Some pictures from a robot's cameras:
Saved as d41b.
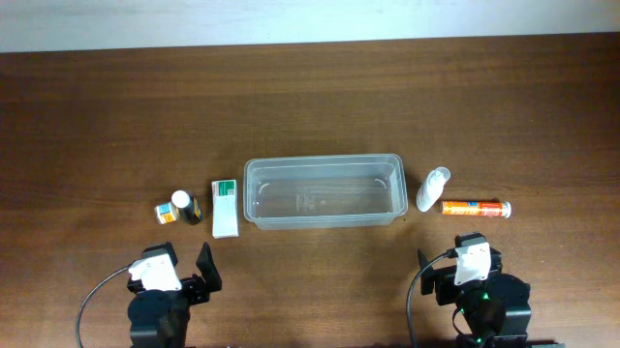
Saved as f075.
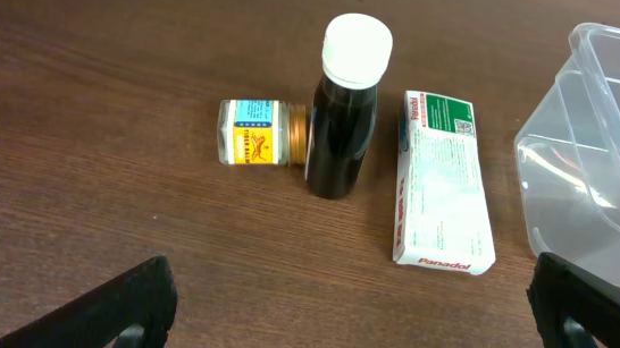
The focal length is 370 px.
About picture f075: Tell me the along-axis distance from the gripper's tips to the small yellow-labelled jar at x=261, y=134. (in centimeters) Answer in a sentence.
The remaining forward travel before the fingers are even with the small yellow-labelled jar at x=261, y=134 is 12.1 centimetres.
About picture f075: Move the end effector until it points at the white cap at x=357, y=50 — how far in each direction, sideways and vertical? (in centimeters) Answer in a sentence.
Pointing the fingers straight at the white cap at x=357, y=50 calls for a shift of 0.1 centimetres right and 3.9 centimetres up.
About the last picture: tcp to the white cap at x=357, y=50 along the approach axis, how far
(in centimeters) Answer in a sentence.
The approach-axis offset between the TCP and the white cap at x=357, y=50 is 9.0 centimetres.
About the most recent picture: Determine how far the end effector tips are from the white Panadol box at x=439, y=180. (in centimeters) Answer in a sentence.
The straight-line distance between the gripper tips and the white Panadol box at x=439, y=180 is 13.9 centimetres.
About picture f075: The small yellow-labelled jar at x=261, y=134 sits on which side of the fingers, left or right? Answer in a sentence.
Compared with the jaws, the small yellow-labelled jar at x=261, y=134 is off to the left.
